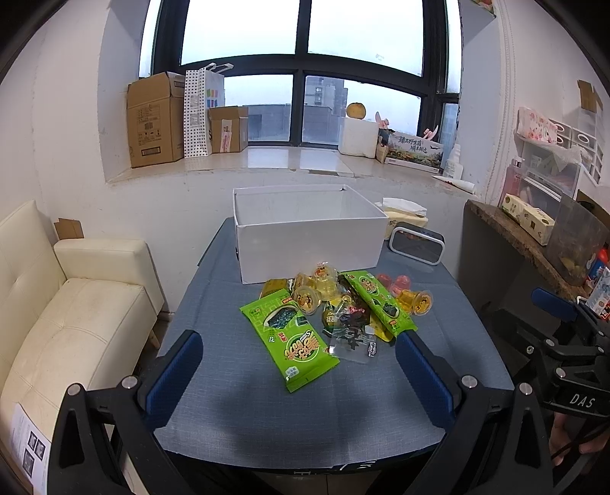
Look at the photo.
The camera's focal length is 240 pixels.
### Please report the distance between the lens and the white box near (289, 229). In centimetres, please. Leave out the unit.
37.9

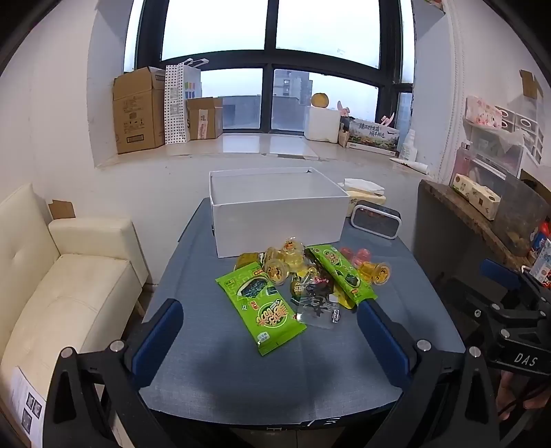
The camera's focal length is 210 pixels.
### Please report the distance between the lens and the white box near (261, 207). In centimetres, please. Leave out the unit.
37.9

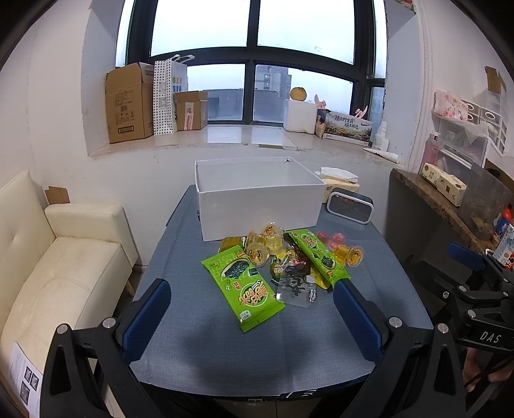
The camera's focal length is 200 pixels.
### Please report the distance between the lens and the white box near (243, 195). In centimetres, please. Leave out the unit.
38.1

